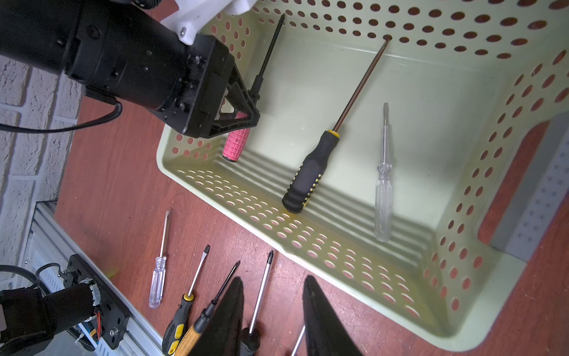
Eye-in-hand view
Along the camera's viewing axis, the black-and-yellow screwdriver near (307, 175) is 21.2 centimetres out.
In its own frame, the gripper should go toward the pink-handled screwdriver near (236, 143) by 5.1 centimetres to the left and 1.1 centimetres up.
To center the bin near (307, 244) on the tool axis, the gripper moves 2.6 centimetres to the right and 4.2 centimetres down.
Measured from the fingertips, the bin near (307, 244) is 8.7 centimetres away.
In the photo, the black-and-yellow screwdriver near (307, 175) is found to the right of the gripper.
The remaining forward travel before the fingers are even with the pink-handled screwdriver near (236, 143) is 17.2 centimetres.
